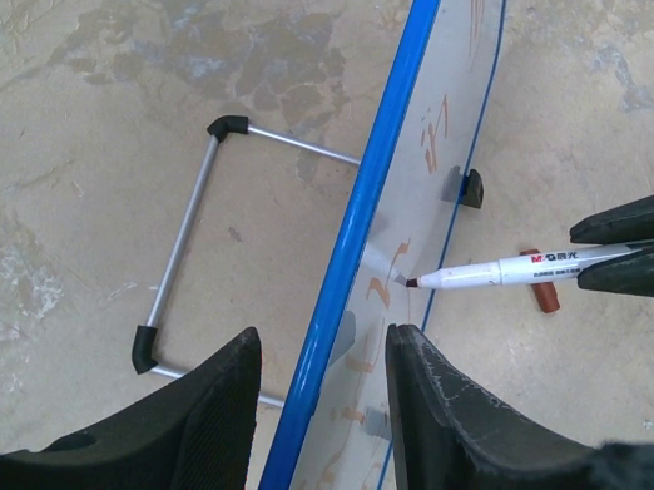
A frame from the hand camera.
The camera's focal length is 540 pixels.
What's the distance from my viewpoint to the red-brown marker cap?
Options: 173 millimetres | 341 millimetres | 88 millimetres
341 millimetres
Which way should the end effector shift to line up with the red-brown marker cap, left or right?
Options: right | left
right
